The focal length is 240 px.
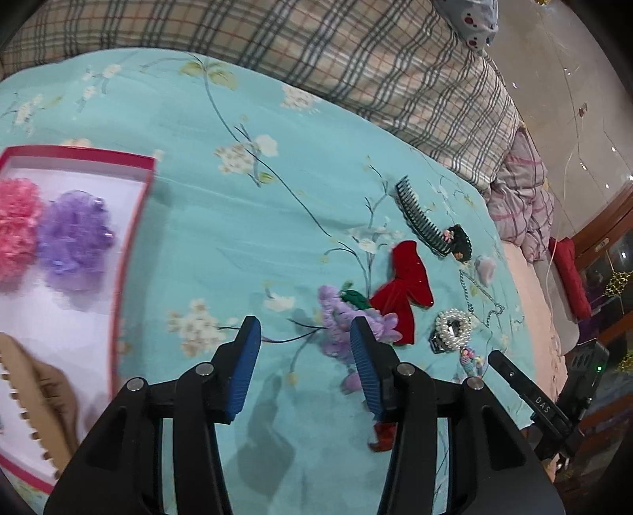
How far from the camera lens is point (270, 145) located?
0.870 ft

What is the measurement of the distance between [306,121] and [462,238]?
306 mm

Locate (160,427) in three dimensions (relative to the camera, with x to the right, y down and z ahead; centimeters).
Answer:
(-5.0, 5.8, 5.9)

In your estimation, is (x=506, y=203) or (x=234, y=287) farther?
(x=506, y=203)

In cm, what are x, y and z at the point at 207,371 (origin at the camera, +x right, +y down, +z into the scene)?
(-3.4, 3.9, 7.4)

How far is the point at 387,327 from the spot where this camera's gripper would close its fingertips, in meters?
0.09

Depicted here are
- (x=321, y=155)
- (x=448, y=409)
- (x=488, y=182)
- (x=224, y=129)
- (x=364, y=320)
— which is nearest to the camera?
(x=448, y=409)

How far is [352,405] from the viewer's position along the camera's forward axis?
189mm

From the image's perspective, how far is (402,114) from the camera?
1.309ft

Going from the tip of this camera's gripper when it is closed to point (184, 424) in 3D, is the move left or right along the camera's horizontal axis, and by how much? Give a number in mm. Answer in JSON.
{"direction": "left", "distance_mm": 33}

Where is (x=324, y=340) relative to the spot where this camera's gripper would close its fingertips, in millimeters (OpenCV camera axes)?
(18, 38, 83)

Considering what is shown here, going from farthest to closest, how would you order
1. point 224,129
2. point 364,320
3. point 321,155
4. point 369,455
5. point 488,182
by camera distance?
point 488,182 → point 321,155 → point 224,129 → point 369,455 → point 364,320

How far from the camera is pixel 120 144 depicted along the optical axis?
172 mm

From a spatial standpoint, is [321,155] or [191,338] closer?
[191,338]

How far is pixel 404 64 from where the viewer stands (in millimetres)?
315

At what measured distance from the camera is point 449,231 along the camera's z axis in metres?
0.35

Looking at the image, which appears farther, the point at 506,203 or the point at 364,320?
the point at 506,203

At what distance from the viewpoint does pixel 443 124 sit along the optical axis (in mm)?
435

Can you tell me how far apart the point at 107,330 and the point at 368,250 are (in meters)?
0.27

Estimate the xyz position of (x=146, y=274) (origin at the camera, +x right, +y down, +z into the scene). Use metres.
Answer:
(-0.124, 0.012, 0.162)

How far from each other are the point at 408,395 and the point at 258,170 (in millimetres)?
250

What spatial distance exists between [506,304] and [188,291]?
0.58 meters

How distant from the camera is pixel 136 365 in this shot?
0.13 m

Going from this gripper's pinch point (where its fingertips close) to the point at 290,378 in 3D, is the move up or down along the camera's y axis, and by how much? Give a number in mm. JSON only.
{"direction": "down", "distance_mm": 64}

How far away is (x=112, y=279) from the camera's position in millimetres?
144

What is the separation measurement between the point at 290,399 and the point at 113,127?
1.034ft

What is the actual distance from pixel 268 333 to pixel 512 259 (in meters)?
0.91
